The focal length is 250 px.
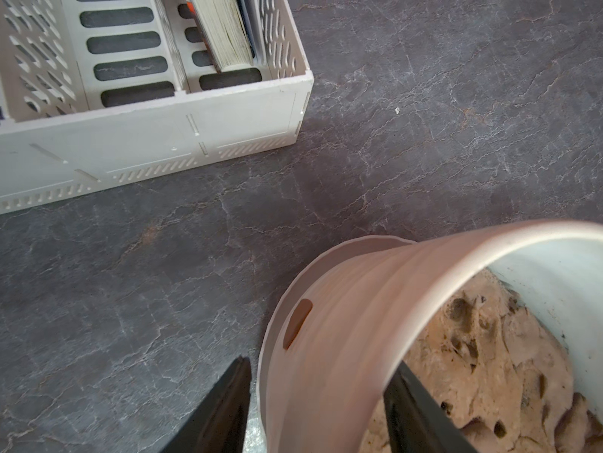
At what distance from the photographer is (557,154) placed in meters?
0.31

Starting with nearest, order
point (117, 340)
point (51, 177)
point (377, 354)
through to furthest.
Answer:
point (377, 354) → point (51, 177) → point (117, 340)

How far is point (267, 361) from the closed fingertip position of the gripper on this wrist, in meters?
0.11

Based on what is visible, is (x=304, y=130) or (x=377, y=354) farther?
(x=304, y=130)

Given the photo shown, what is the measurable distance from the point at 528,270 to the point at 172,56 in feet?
1.03

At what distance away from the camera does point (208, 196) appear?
231 millimetres

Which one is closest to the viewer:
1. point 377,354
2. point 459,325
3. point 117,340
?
point 377,354

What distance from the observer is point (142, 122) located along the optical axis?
0.16m

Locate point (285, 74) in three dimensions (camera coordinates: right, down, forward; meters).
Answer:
(-0.013, -0.119, 0.214)

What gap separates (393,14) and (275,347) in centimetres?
36.2

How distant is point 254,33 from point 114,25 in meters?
0.13

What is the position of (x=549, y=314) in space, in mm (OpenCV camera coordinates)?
(153, 51, 147)

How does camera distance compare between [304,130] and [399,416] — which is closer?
[399,416]

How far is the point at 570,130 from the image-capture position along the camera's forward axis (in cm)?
32.2

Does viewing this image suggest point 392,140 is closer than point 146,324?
No

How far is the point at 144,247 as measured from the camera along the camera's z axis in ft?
0.71

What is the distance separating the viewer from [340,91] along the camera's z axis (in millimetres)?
269

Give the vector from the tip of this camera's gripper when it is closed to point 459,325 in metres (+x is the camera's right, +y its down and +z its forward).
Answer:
(0.084, 0.003, 0.044)

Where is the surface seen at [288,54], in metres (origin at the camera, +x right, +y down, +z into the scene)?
(-0.010, -0.124, 0.196)

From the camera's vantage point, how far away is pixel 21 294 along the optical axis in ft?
0.65

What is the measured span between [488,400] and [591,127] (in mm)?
431

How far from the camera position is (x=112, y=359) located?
20.2 cm

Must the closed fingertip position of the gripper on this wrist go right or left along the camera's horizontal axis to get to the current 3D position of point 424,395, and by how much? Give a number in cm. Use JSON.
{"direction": "right", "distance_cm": 2.9}

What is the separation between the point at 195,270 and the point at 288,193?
103 millimetres

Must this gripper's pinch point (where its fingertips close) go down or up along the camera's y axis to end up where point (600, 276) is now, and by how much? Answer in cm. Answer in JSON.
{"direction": "up", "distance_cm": 2.9}

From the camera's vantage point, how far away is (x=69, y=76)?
0.21 m

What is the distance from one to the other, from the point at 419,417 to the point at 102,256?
0.24m
